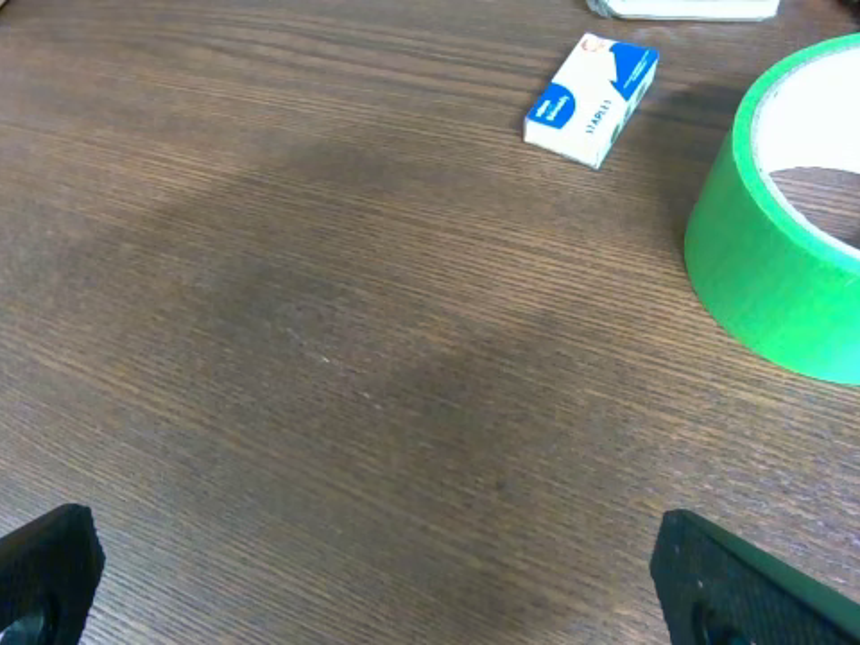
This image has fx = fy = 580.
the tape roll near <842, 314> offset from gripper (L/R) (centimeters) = right 12.0
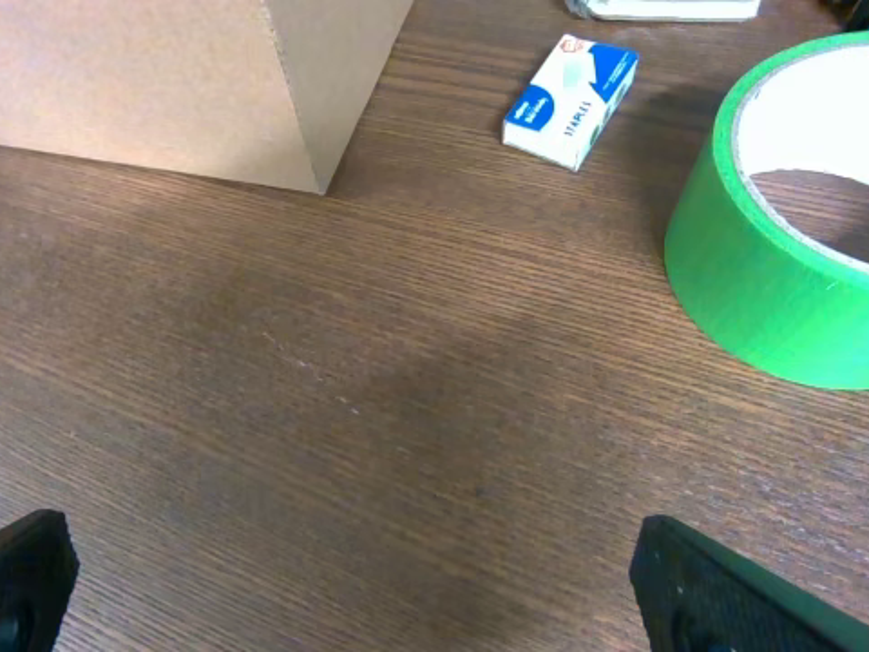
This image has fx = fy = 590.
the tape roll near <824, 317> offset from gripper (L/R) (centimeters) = right 12.0
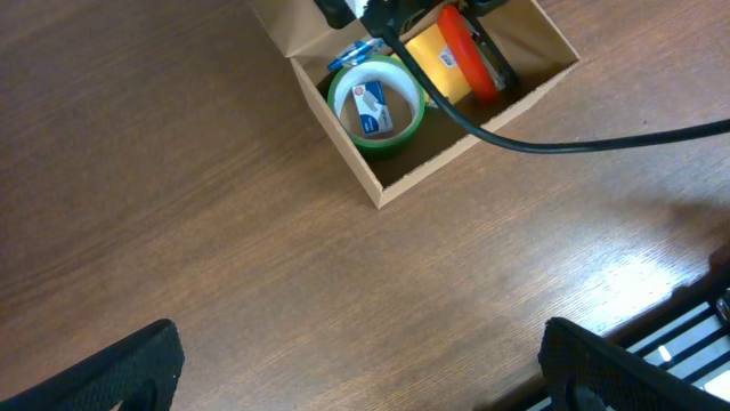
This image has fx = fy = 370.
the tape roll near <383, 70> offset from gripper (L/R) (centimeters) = right 1.7
